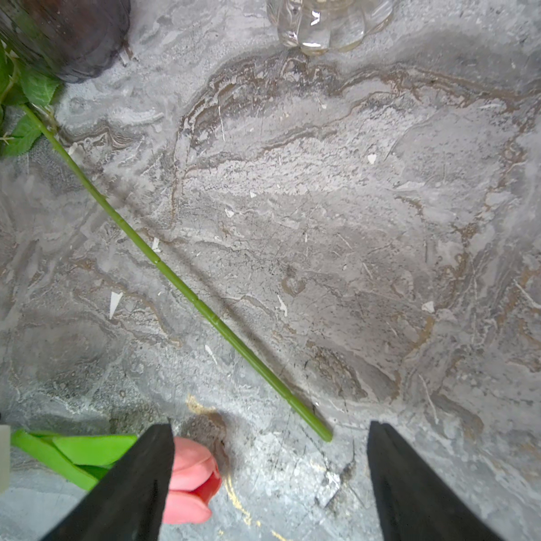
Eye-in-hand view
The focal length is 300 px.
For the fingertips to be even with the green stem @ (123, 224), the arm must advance 129mm.
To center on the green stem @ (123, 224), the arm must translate left.
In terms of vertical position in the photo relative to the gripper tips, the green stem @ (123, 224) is further up.
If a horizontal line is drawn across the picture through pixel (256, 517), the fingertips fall above it.
